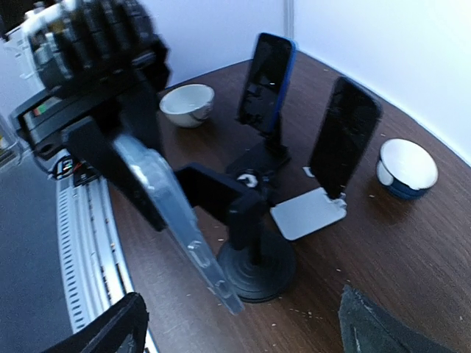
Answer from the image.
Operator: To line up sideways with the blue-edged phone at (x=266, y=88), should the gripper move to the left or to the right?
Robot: Right.
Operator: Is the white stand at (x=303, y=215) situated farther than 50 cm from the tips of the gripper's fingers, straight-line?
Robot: No.
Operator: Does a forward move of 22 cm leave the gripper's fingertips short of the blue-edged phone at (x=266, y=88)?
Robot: Yes.
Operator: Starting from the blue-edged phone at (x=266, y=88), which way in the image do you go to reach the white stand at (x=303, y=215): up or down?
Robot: Down.
